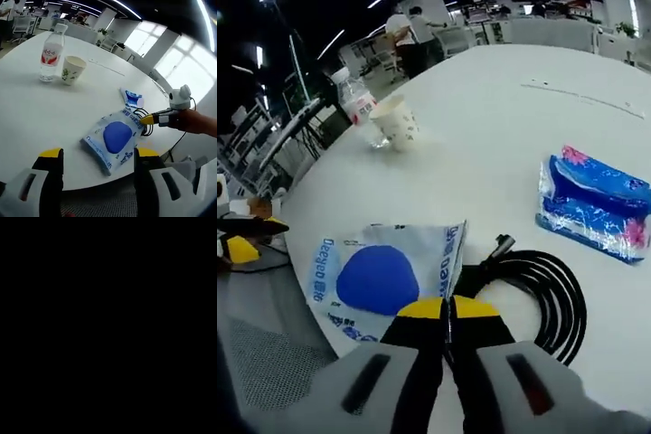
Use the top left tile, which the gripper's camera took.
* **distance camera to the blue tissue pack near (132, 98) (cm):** 44.3
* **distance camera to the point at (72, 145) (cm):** 18.0
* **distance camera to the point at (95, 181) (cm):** 15.3
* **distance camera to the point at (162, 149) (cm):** 36.6
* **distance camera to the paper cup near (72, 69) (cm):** 23.9
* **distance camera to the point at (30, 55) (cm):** 25.9
